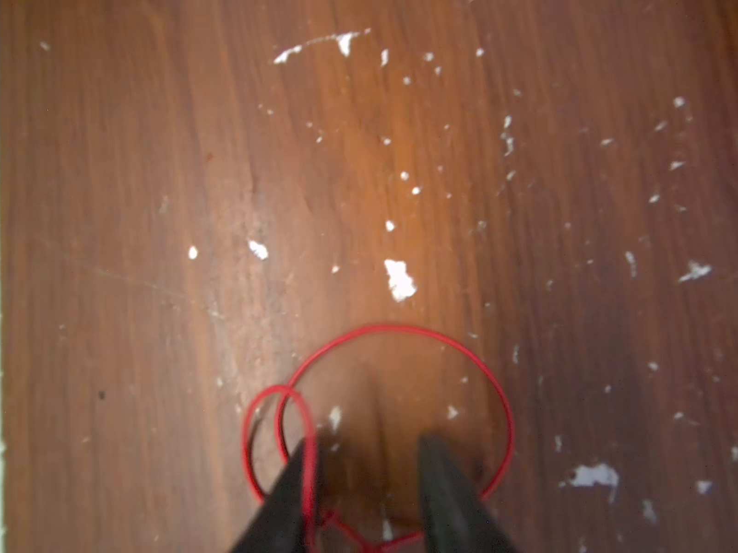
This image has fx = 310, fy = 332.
Measured from the camera, the point at (152, 165) is 10.9 cm away.
Measured from the camera, the point at (537, 339) is 10.4 cm away.
Measured from the camera, the point at (209, 176) is 10.9 cm away.
Measured from the camera, the point at (353, 391) is 10.1 cm away.
